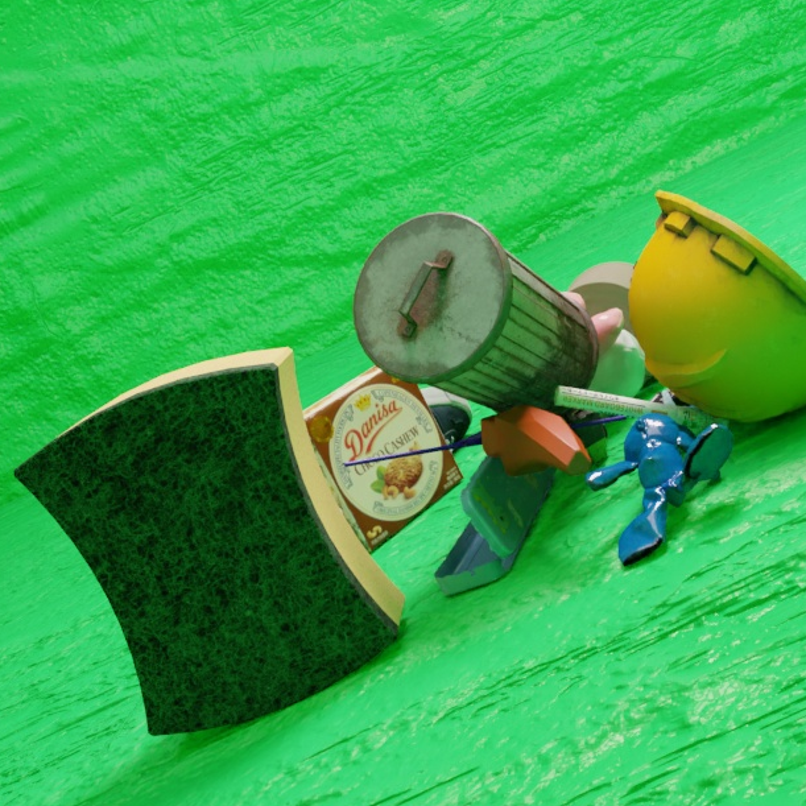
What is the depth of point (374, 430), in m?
1.173
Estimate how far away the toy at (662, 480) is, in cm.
89.5
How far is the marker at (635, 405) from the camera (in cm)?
98.6
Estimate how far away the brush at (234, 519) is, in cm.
88.7
